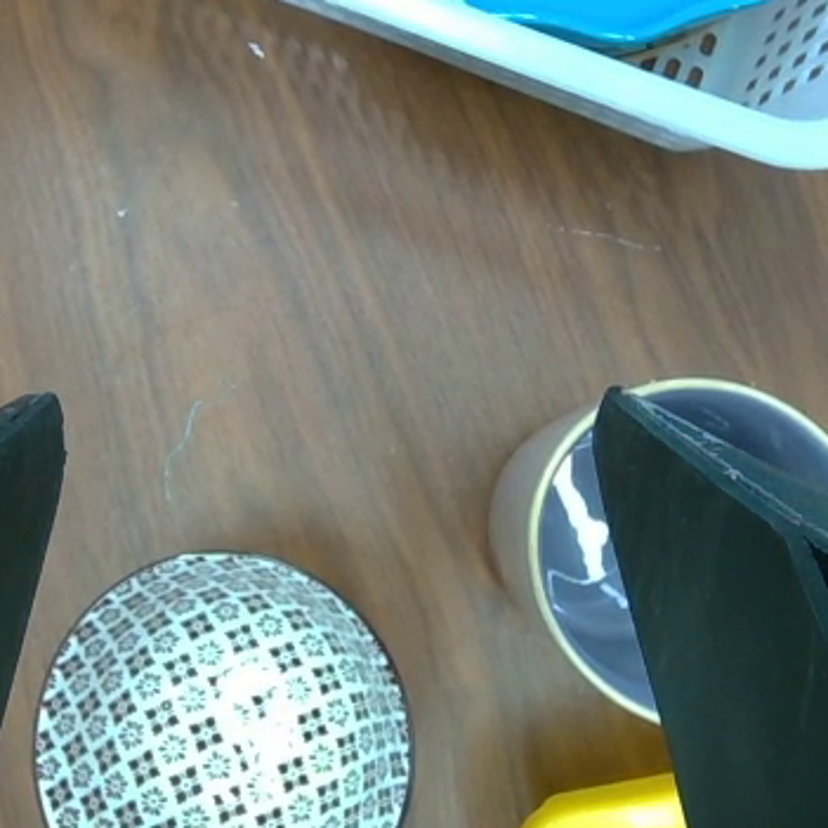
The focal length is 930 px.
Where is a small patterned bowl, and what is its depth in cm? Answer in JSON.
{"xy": [225, 706], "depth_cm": 25.4}
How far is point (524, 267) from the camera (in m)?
0.361
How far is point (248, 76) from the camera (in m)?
0.385
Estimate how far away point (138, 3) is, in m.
0.395
